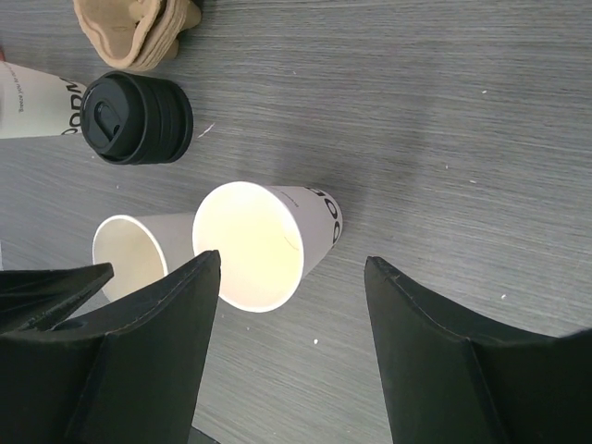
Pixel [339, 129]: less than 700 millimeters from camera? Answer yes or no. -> yes
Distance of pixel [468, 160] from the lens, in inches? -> approx. 11 inches
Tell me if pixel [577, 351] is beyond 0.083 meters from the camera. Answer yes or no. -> no
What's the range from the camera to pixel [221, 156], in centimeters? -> approx. 37 centimeters
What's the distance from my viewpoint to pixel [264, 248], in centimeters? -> approx. 27 centimeters
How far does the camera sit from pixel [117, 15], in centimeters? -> approx. 35 centimeters
